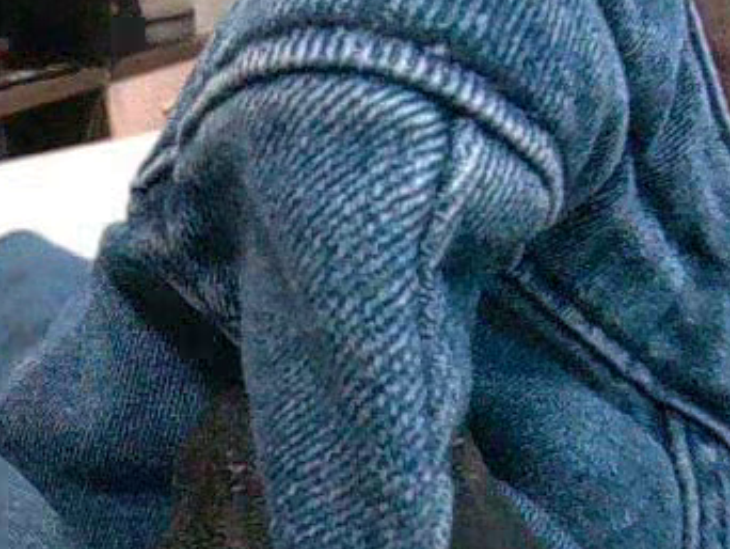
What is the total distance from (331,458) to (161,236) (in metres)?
0.041

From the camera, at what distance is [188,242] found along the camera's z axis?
8.6 centimetres

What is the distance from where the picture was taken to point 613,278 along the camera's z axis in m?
0.117

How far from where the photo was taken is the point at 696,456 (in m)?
0.128

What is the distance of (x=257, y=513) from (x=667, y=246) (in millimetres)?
77

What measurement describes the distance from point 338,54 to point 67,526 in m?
0.074

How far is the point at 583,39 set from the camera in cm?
7.8

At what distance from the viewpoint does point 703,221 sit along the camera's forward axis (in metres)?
0.120

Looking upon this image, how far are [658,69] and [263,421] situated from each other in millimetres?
64

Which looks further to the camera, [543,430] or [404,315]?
[543,430]

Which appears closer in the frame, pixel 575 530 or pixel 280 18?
pixel 280 18

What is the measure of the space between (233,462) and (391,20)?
36 mm

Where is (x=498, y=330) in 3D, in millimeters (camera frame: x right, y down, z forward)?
(17, 8, 115)

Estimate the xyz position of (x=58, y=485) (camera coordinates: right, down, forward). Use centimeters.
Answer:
(-4.0, 2.7, 10.6)

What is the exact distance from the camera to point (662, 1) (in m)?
0.097

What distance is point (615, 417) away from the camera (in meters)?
0.120

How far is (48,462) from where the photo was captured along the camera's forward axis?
0.105 meters

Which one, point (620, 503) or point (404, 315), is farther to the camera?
point (620, 503)

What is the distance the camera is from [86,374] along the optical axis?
0.103 meters

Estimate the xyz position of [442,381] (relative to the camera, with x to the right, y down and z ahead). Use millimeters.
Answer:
(5, 8, 62)

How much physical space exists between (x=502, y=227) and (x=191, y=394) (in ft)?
0.149
